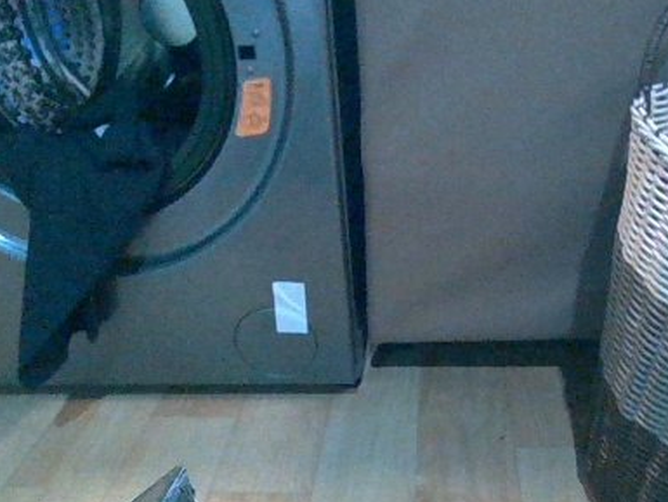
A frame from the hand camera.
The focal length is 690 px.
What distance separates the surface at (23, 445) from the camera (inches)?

37.5 in

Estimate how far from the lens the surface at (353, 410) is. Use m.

0.934 m

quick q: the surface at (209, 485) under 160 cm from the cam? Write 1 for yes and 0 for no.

1

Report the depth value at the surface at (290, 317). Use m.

0.825 m

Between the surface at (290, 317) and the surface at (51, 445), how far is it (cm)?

40.0 cm

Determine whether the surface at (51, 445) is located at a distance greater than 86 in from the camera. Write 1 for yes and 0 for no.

0

